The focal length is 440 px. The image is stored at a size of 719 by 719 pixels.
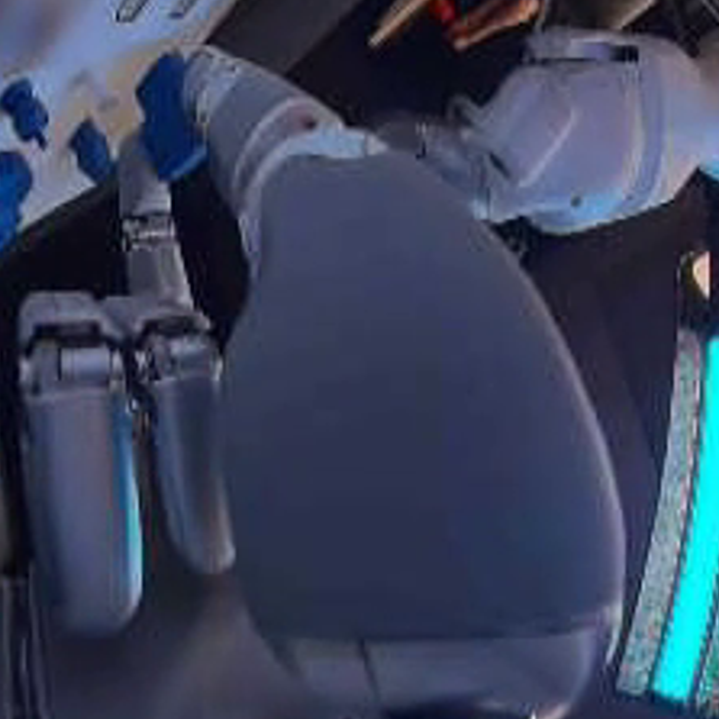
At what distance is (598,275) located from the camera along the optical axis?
230.2 cm

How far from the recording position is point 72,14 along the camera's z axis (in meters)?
0.09

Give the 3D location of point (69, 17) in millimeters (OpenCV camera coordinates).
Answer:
(-85, -82, 93)

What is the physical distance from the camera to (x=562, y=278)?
2.45m

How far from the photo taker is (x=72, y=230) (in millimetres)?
351

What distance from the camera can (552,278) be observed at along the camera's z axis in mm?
2491

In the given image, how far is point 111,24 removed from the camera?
0.379 ft

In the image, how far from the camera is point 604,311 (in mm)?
2188

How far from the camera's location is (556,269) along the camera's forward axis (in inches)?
98.90

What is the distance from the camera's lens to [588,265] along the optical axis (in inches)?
93.28

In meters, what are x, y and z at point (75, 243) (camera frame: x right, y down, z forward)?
(-0.273, -0.084, 0.354)
